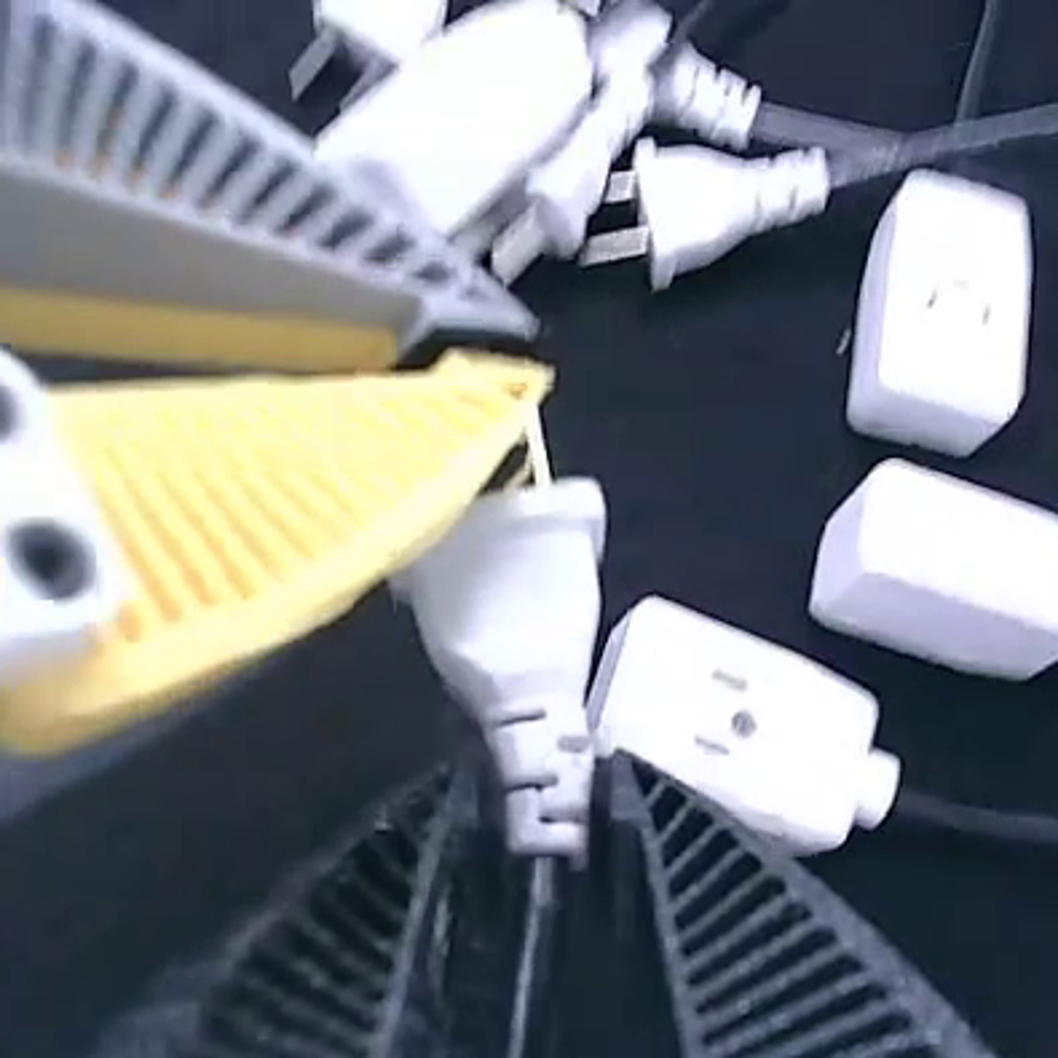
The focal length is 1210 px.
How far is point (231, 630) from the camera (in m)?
0.084
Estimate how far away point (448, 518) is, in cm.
10.8
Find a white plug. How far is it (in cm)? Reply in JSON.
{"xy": [954, 574], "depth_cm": 21.2}
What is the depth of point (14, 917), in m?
0.193
